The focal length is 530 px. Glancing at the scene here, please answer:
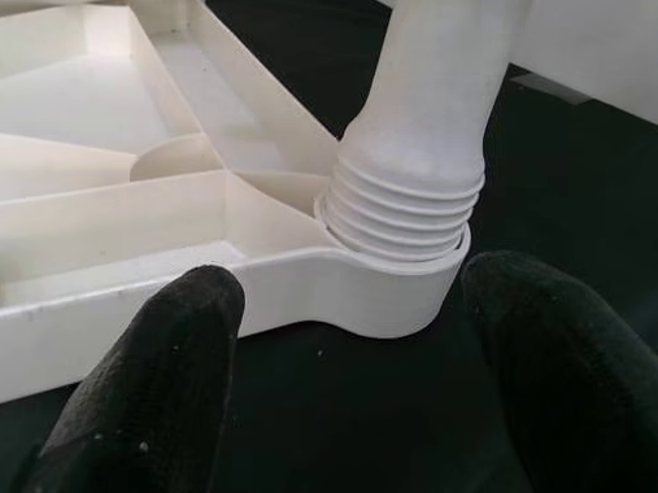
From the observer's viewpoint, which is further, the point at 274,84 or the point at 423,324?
the point at 274,84

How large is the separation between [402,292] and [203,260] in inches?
3.43

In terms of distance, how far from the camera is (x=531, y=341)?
7.9 centimetres

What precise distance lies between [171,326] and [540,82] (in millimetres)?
447

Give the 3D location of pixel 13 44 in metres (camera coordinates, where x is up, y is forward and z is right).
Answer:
(0.123, 0.315, -0.193)

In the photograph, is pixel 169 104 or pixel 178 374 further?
pixel 169 104

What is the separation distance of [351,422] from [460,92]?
0.113 metres

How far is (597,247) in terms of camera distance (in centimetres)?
27.8

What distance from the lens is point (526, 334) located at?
80mm

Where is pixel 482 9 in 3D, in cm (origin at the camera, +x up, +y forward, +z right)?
(6.8, 14.9, 4.4)

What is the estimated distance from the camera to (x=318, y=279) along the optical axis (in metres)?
0.190

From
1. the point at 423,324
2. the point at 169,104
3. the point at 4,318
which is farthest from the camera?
the point at 169,104

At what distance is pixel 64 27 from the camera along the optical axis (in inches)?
12.96

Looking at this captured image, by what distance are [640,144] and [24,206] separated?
0.386m

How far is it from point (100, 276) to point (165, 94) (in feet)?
0.419

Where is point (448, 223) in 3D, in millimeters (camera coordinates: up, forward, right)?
(8, 189, 42)

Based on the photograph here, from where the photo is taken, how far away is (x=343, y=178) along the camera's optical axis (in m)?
0.195

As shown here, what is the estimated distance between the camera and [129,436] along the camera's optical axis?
6.0cm

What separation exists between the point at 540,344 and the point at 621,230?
251 mm

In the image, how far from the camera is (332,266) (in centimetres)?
18.7

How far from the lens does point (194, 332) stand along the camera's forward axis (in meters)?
0.078

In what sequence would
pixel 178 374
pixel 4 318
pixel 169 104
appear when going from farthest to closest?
pixel 169 104 > pixel 4 318 > pixel 178 374

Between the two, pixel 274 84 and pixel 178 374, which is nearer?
pixel 178 374
